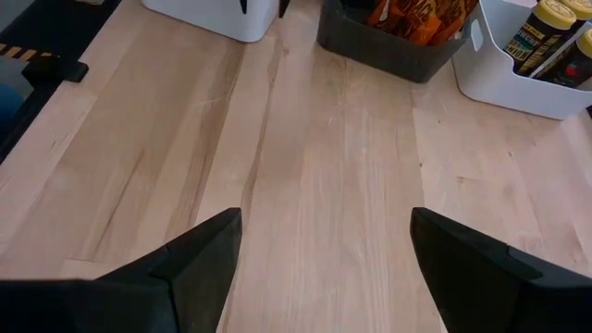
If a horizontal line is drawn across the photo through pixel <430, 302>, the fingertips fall above it.
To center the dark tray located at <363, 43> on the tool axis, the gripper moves 8 centimeters right and 7 centimeters up.
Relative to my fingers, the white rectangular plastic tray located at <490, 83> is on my right.
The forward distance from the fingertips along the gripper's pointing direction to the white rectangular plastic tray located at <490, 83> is 33 centimeters.
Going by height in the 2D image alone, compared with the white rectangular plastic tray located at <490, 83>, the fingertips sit lower.
